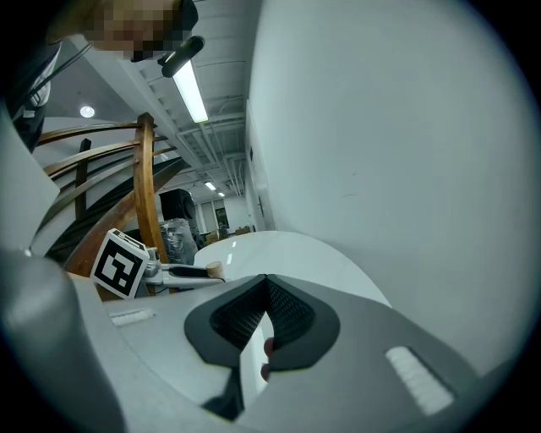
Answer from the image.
1. Could you work out the distance between the spot at pixel (171, 194) and the spot at pixel (230, 124)?
Options: 161 centimeters | 105 centimeters
161 centimeters
2. Is the spot at pixel (171, 194) more remote from the camera than the spot at pixel (172, 172)?
Options: No | Yes
Yes
3. How far into the scene is the spot at pixel (321, 259), counting from the camera?
Options: 35 centimeters | 23 centimeters
35 centimeters
4. For this image, determine the depth of the spot at pixel (230, 124).
Options: 311 centimeters | 160 centimeters
160 centimeters
5. Is the spot at pixel (230, 253) nearer than 24 centimeters to the camera or not?
Options: Yes | No
No
6. camera to the spot at pixel (386, 250) distance pls
Options: 15 centimeters | 9 centimeters | 34 centimeters | 22 centimeters
22 centimeters
